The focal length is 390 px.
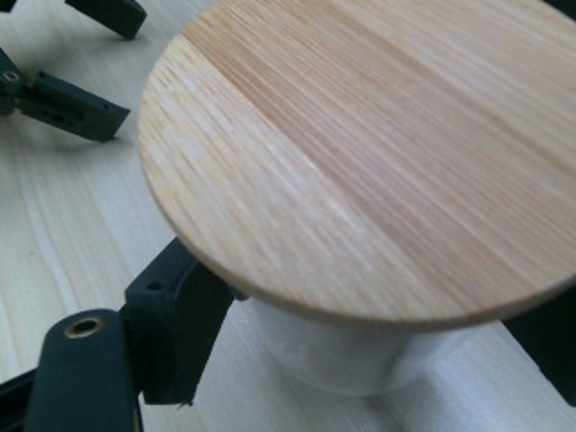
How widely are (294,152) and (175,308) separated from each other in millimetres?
34

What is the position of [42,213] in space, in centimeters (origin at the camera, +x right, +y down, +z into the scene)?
(-10.7, -0.1, 18.1)

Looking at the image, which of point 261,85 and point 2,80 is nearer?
point 261,85

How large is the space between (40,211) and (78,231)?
0.077 feet

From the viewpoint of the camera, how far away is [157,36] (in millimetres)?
260

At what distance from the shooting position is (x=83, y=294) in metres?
0.156

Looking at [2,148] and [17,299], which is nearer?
[17,299]

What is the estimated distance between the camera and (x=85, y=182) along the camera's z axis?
190mm

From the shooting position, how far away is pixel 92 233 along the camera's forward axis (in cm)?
17.2

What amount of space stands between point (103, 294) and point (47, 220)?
4.9 cm

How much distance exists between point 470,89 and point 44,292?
163 mm

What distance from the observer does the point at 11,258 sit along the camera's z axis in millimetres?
168

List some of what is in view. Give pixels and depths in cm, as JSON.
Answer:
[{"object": "round wooden lid", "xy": [393, 153], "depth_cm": 5.9}]

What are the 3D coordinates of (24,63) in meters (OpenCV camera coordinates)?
(-0.158, -0.092, 0.250)

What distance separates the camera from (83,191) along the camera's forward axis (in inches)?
7.35

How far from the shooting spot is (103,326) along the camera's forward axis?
0.067 m

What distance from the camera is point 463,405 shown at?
122mm

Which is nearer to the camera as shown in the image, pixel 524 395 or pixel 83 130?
pixel 524 395
